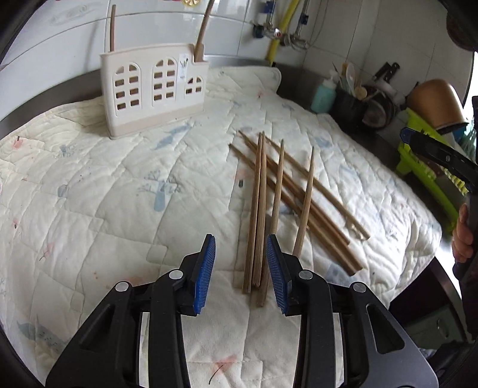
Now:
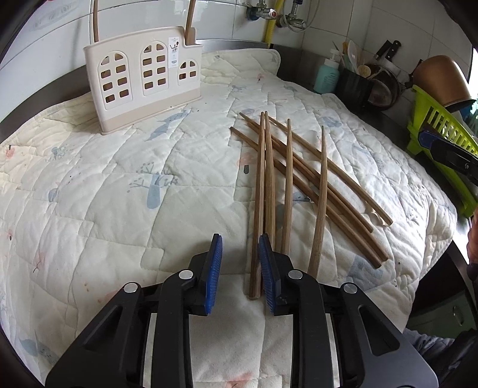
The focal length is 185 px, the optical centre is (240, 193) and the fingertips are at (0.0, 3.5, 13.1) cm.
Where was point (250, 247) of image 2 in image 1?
[241, 249]
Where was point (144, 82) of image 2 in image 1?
[154, 94]
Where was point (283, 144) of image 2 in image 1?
[274, 163]
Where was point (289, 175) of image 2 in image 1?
[278, 191]
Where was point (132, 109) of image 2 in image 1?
[141, 118]
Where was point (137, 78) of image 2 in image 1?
[148, 89]
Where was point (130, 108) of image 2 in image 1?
[139, 116]
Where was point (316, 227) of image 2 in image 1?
[298, 237]
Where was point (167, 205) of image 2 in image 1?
[171, 210]
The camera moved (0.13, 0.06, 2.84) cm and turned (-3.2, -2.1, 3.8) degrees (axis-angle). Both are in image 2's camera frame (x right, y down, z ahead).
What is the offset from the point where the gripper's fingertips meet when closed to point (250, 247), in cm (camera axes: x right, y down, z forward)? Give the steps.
In image 1: (241, 249)
Lens distortion: small
With the camera's turn undone = (241, 249) rotated by (3.2, 2.1, -3.8) degrees = (251, 238)
Disparity in y = 238 - 247 = -9 px, too small to triangulate
Depth: about 13.2 cm
Right of the camera = (x - centre x) * depth / focal length = (250 - 240) * 13.2 / 185 = 0.7 cm
Down from the camera = (y - centre y) * depth / focal length = (247 - 193) * 13.2 / 185 = 3.9 cm
From the fingertips = (right, down, depth) - fingertips = (0.7, 3.9, 13.2) - (0.0, 3.5, 13.1) = (0.7, 0.4, 0.1) cm
Between the fingers? yes
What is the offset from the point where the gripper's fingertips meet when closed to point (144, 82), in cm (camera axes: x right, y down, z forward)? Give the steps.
In image 1: (154, 94)
Lens distortion: too large to triangulate
Depth: about 20.4 cm
Right of the camera: about -13.9 cm
Down from the camera: about -16.0 cm
From the fingertips = (right, down, depth) - fingertips = (-13.9, -16.0, 20.4) - (0.0, 3.5, 13.1) = (-13.9, -19.5, 7.3) cm
Between the fingers? no
